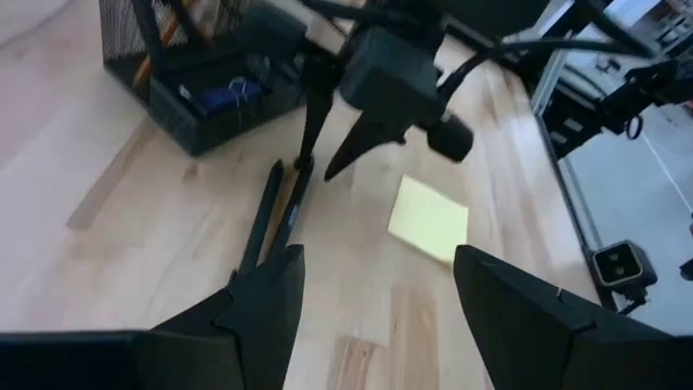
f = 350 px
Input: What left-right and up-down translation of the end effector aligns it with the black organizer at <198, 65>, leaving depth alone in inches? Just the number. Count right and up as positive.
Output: -5.2, 2.4
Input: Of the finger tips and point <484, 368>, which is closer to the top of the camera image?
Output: the finger tips
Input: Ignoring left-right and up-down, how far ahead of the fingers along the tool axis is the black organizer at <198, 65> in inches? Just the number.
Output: 8.0
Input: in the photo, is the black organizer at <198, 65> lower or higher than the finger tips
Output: higher
